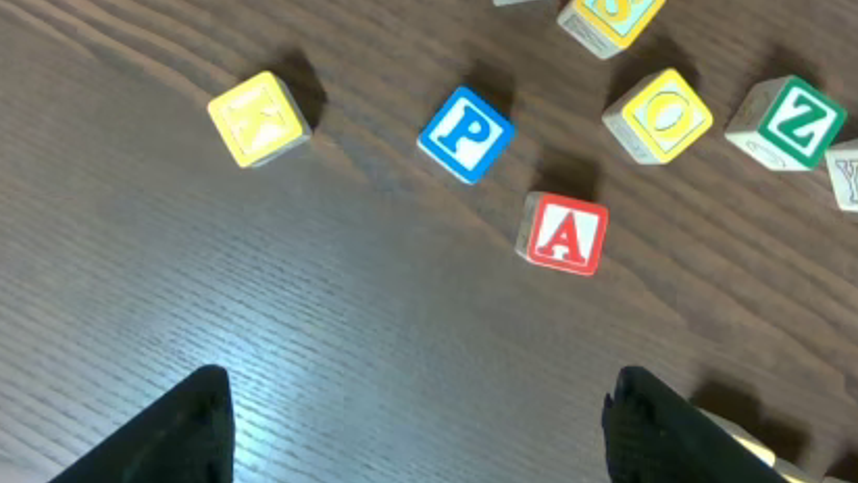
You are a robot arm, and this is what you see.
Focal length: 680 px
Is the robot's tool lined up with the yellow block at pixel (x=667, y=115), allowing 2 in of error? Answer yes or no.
no
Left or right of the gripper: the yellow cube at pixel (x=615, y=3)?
right
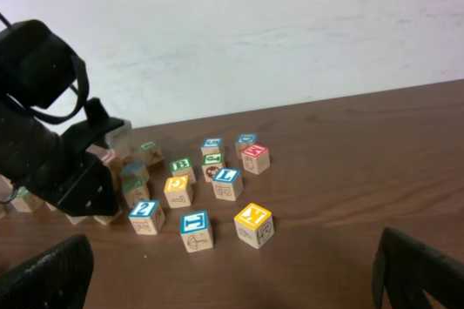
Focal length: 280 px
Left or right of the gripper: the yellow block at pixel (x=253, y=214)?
right
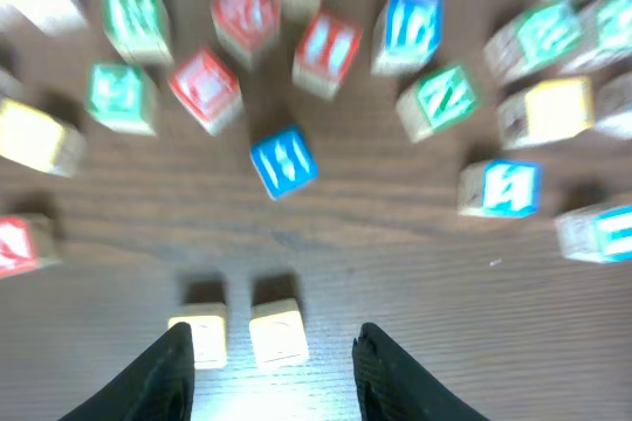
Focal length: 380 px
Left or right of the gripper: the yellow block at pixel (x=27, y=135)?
left
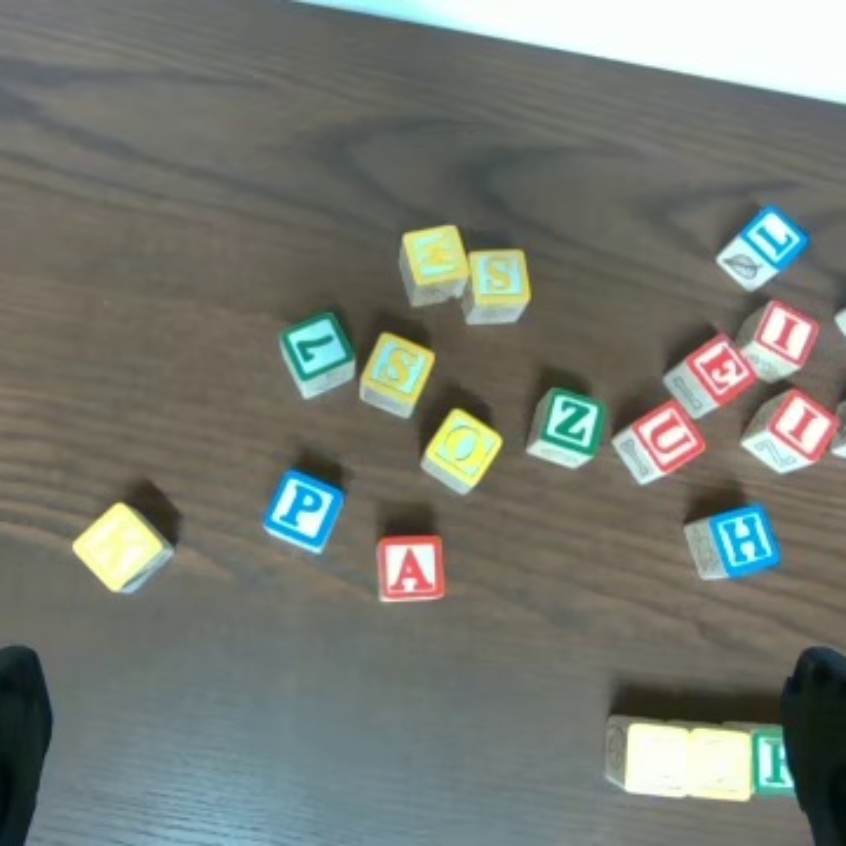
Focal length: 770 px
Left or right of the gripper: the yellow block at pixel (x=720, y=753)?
right
